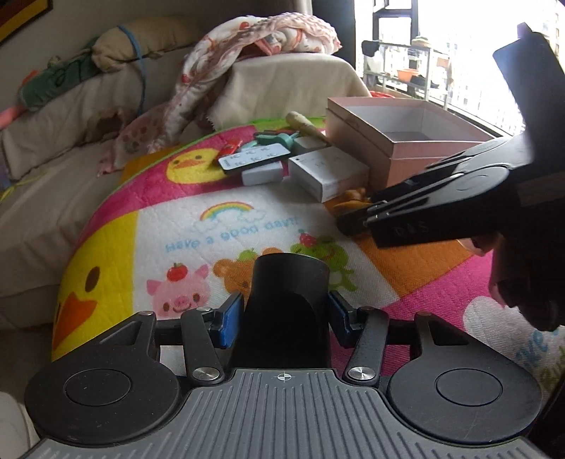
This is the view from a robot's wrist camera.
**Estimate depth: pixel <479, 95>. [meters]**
~1.575 meters.

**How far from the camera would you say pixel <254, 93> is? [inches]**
~18.0 inches.

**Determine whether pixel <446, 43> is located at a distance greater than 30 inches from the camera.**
Yes.

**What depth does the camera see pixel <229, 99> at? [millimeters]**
~434 millimeters.

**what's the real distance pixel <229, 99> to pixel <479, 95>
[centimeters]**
~233.8 centimeters.

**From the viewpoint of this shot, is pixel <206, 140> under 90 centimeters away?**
Yes.

